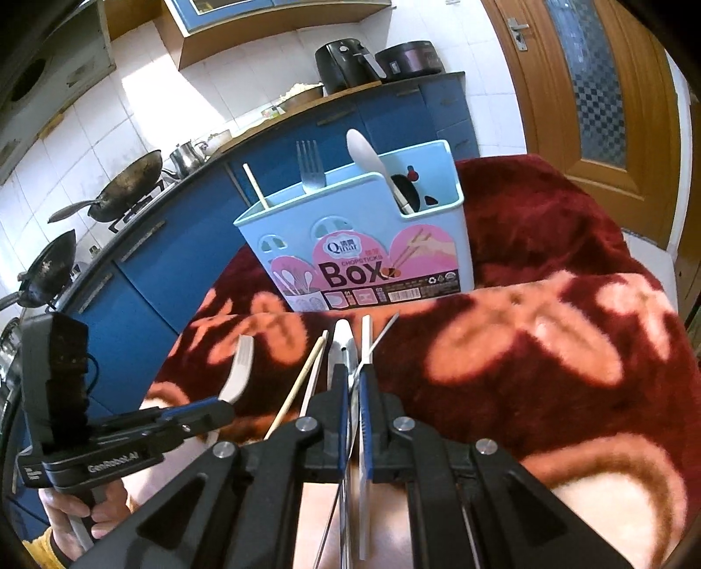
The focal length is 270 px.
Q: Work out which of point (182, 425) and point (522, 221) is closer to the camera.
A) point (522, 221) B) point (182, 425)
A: B) point (182, 425)
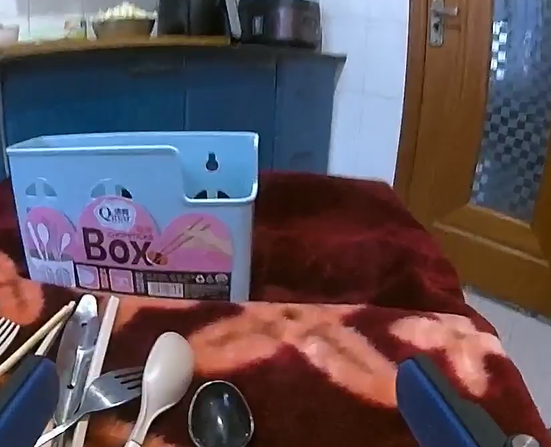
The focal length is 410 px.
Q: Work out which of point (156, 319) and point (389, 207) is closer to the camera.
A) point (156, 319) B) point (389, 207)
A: A) point (156, 319)
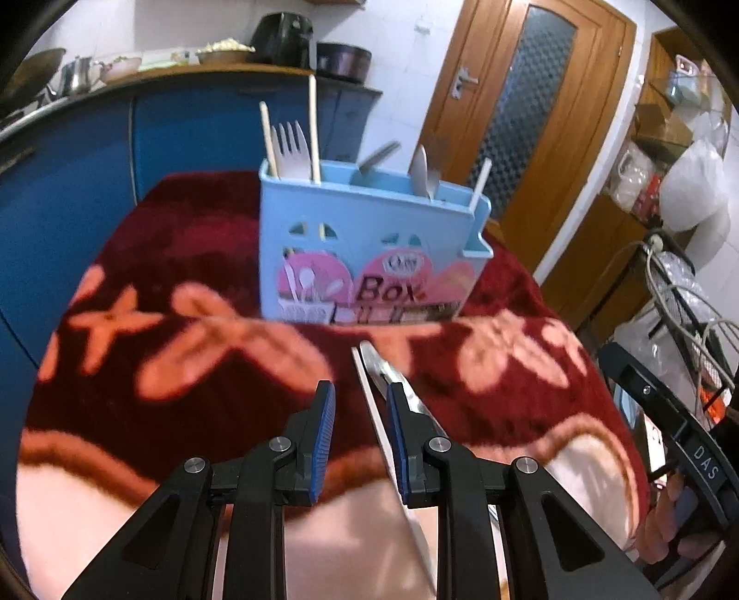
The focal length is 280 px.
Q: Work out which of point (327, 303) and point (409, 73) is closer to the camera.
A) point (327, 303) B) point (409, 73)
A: A) point (327, 303)
